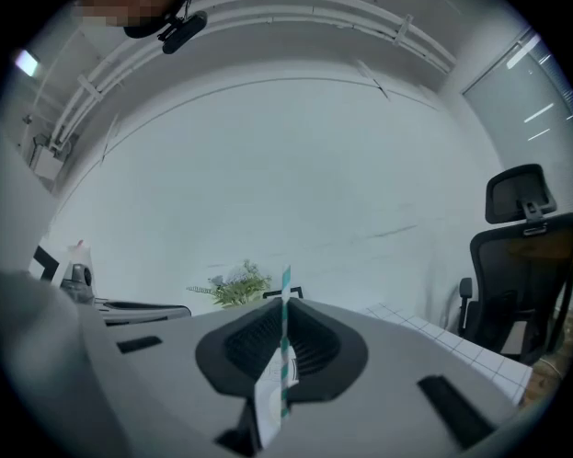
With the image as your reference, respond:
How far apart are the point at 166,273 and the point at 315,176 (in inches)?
33.28

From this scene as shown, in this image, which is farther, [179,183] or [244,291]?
[179,183]

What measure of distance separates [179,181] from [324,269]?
81.2cm

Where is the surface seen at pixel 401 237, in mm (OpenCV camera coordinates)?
(560, 42, 566)

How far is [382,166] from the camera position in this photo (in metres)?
0.611

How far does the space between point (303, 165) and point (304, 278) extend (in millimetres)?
497

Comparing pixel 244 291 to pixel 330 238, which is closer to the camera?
pixel 244 291

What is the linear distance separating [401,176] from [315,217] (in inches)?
21.98

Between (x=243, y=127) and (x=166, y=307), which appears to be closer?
(x=166, y=307)

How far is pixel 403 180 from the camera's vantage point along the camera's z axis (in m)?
0.603

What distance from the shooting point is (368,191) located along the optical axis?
23.27 inches

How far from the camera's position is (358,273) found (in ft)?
1.790

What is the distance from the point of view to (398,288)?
1.758 ft

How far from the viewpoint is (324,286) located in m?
0.539

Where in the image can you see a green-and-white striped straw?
[285,349]

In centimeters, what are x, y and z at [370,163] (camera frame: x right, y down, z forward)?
(42.7, -33.6, 61.1)

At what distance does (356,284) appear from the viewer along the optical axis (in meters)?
0.540

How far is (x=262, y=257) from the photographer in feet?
1.809
